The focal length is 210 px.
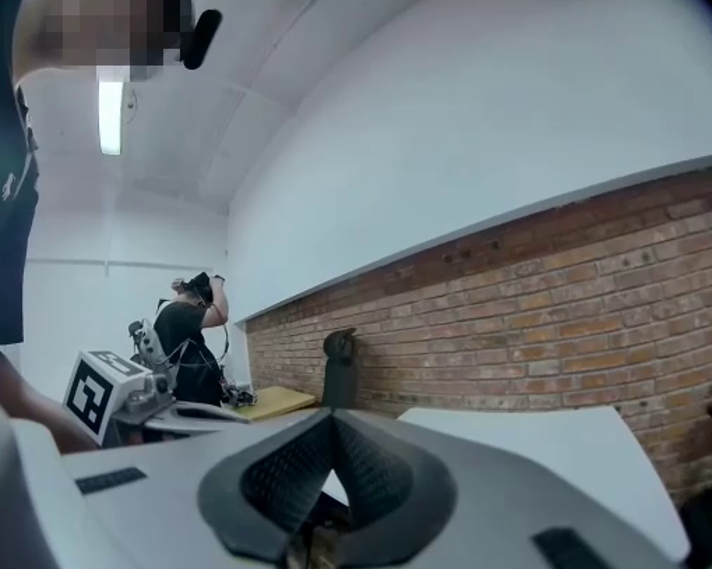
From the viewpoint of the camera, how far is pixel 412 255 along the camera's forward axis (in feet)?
3.055

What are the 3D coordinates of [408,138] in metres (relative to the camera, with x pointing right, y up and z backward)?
(0.227, 0.632, -0.826)

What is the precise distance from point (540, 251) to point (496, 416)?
1.947ft

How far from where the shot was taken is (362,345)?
1065 mm

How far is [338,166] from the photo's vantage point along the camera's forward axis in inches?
43.20

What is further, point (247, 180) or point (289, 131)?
point (247, 180)

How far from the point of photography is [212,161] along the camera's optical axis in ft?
5.794

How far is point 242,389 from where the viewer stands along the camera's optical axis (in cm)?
111.5

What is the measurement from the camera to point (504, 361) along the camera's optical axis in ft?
2.094

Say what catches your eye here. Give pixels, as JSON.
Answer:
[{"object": "table", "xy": [557, 458]}]

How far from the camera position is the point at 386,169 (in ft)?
2.931

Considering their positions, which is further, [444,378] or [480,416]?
[444,378]

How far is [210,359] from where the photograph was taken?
3.117 ft

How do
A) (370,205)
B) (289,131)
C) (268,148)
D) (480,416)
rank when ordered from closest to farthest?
(480,416), (370,205), (289,131), (268,148)

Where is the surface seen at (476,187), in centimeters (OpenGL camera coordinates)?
(40.4, 33.3, -64.2)

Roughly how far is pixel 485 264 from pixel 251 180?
2.198 metres

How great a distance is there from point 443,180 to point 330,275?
662 mm

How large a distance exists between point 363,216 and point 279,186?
0.950 m
